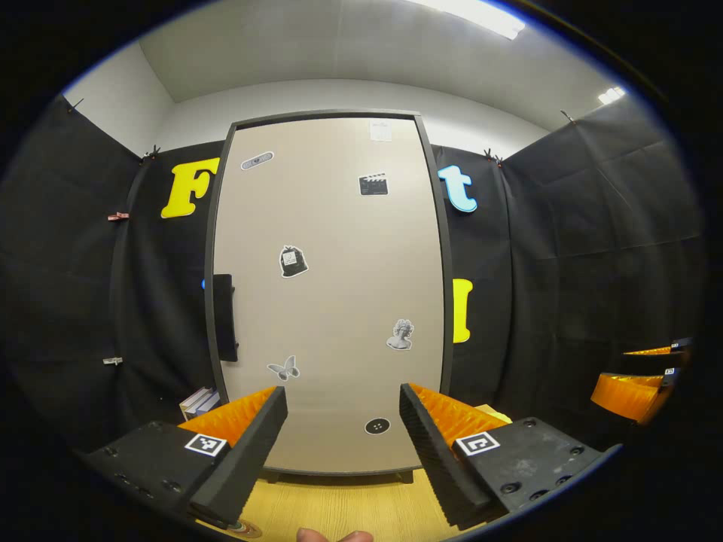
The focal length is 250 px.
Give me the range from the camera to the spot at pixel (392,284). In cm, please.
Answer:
34.2 cm
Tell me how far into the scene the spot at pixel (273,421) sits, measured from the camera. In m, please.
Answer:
0.105 m
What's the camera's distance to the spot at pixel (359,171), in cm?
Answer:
35.7 cm
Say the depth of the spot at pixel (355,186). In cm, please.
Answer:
35.4 cm
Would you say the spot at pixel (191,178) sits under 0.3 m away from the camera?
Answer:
no
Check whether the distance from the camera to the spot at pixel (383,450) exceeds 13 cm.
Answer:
yes
